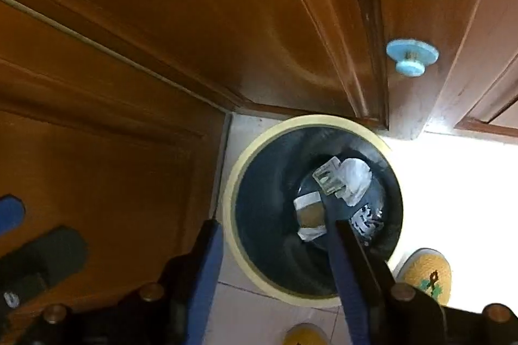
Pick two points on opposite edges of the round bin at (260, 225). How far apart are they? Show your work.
True size: about 23.5 cm
Edge pixels: (242, 270), (385, 143)
Apparent size = sqrt((385 - 242)^2 + (270 - 143)^2) = 191 px
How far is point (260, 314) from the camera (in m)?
0.622
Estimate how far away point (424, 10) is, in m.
0.155
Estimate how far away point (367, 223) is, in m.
0.561
